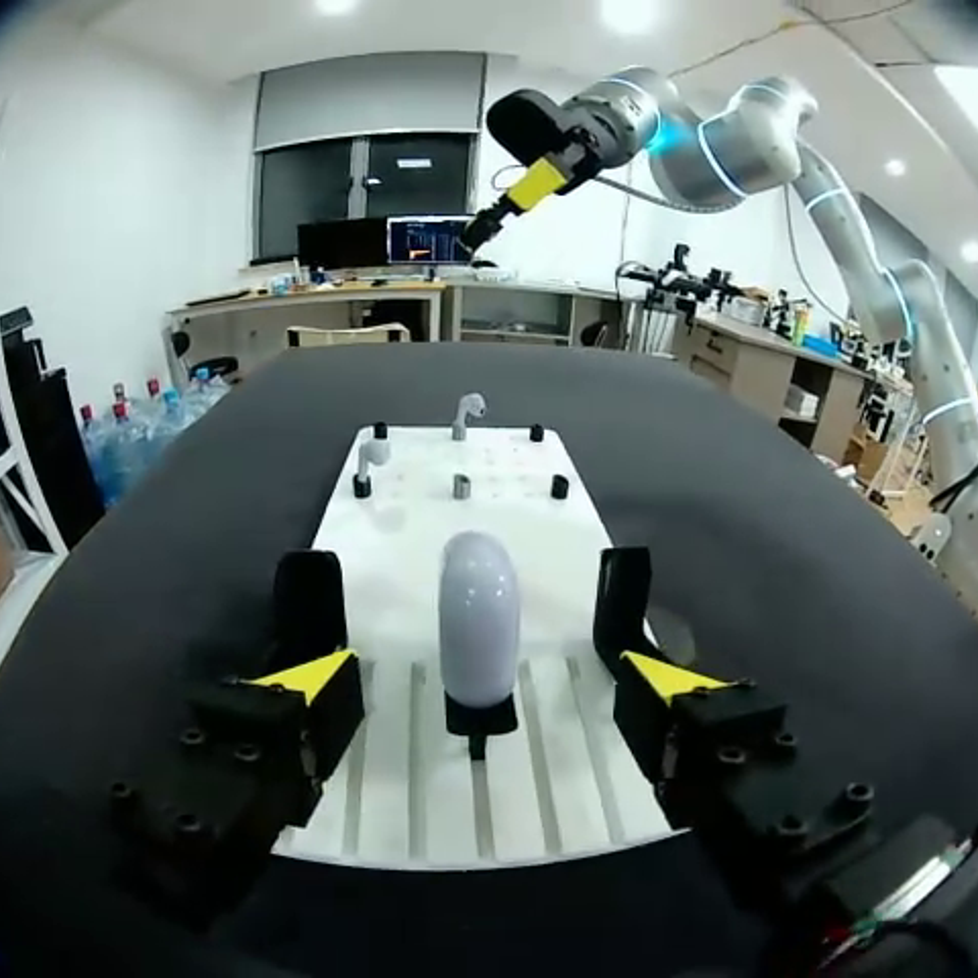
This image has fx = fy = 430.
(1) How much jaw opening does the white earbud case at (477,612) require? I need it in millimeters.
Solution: 22 mm.
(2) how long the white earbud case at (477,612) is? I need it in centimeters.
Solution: 5.3 cm.
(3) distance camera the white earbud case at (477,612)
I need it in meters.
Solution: 0.116 m.
